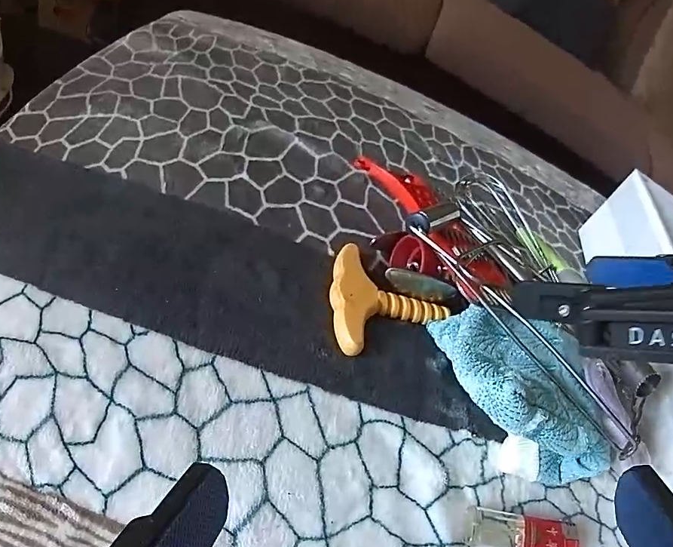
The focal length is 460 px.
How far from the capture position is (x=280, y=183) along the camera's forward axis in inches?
12.48

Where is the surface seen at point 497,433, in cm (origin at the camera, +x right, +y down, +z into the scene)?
(9.4, 9.4, 25.1)

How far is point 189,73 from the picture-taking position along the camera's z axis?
0.364m

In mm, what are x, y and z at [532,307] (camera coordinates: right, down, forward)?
(89, 14, 199)

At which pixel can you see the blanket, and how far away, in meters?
(85,332), 0.204 meters

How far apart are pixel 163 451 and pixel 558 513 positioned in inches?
8.79

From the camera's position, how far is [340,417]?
226mm

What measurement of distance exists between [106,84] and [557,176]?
486 mm

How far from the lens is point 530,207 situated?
16.99 inches

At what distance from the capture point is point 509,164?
0.471 m

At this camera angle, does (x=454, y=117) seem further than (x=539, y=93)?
No

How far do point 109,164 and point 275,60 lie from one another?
0.715 ft

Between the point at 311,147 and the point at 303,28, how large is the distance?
63.9cm

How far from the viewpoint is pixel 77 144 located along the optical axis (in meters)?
0.274

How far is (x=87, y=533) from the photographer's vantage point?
0.150m

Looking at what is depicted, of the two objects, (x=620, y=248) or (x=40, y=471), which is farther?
(x=620, y=248)

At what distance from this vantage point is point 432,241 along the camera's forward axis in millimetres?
277

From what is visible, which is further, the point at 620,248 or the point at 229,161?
the point at 620,248
